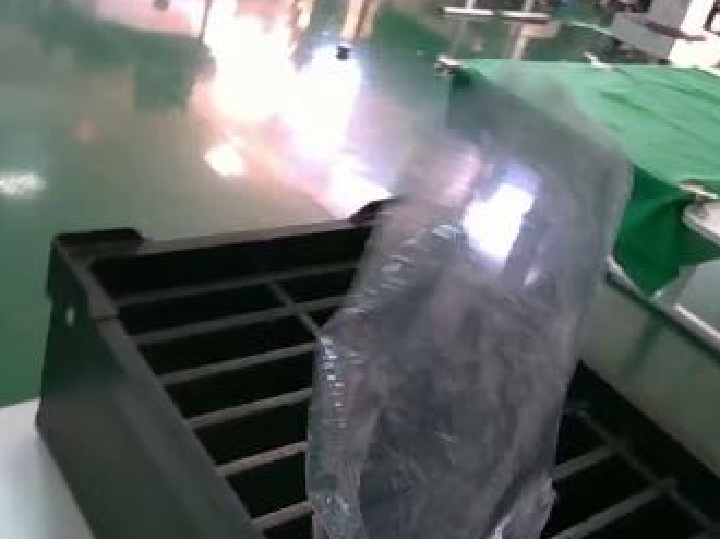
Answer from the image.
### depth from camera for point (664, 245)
It's roughly 63.6 inches from the lens.

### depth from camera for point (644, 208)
It's roughly 63.4 inches from the lens.

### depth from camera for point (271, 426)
It's roughly 20.4 inches from the lens.

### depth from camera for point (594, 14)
It's roughly 271.4 inches from the lens.

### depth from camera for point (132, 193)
It's roughly 101.2 inches from the lens.

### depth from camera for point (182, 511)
It's roughly 17.3 inches from the lens.

